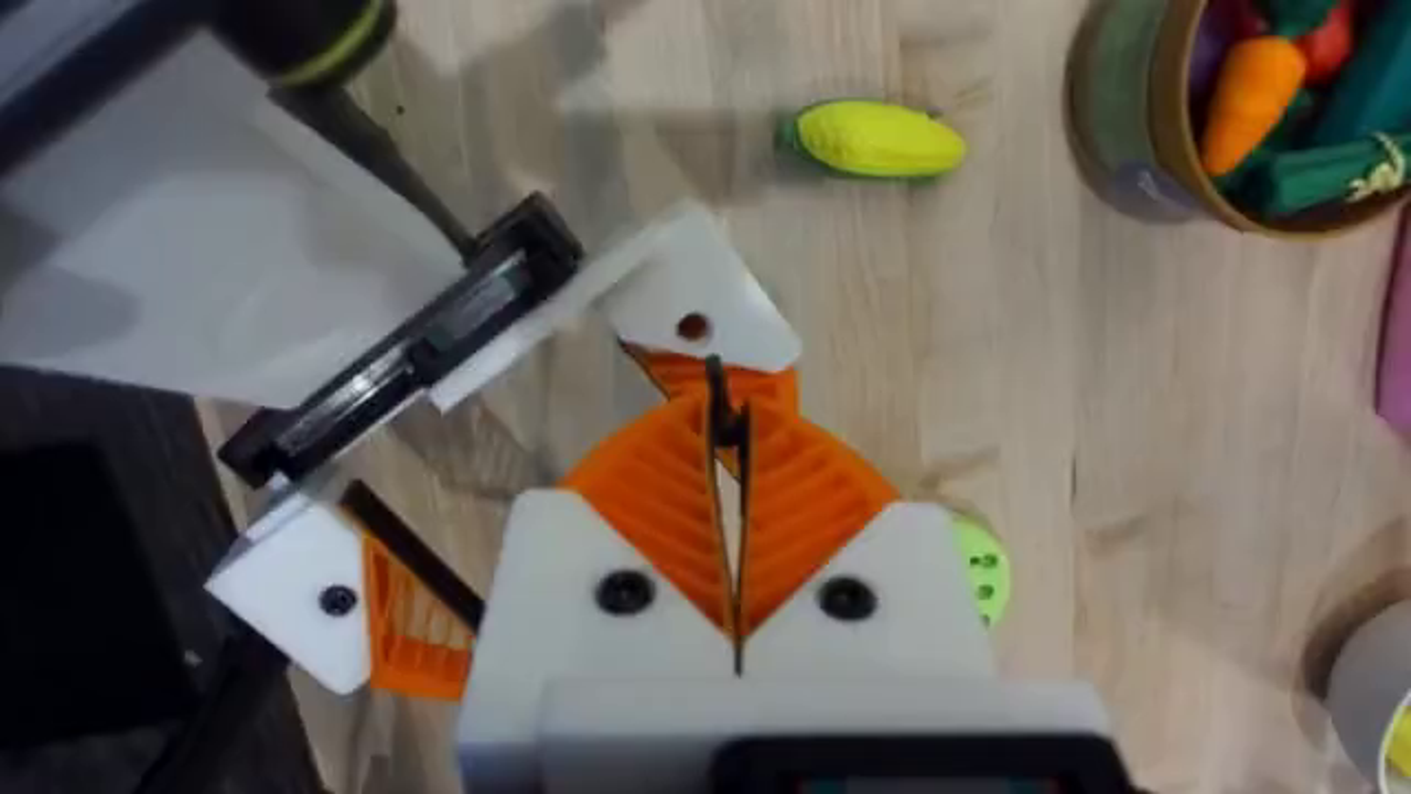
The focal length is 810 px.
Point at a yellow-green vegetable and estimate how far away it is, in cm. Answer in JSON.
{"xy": [880, 137], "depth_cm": 36.4}
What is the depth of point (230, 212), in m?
0.131
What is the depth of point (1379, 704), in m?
0.466
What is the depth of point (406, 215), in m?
0.182
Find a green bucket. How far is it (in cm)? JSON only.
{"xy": [1103, 133], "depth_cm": 37.4}
